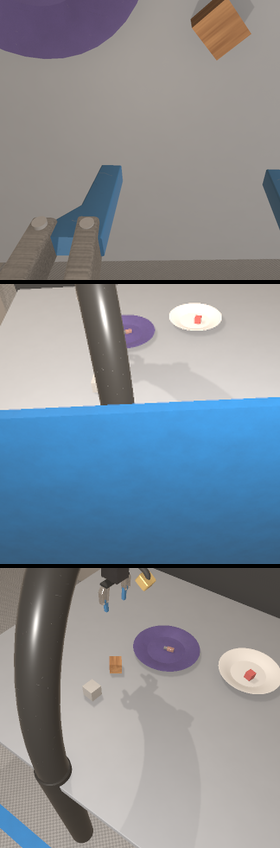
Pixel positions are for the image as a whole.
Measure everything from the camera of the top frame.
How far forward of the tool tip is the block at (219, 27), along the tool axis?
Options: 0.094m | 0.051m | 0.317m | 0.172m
0.172m
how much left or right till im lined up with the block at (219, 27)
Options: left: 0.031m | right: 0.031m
right: 0.031m
